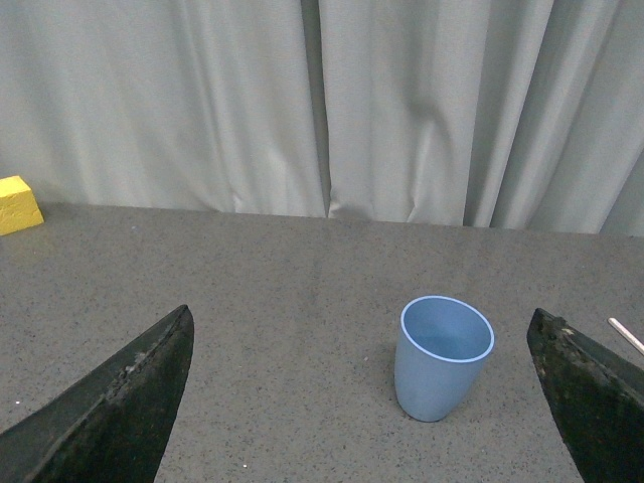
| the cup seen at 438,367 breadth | 7.2 cm |
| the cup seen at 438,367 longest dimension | 11.6 cm |
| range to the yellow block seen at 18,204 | 60.3 cm |
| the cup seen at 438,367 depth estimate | 31.8 cm |
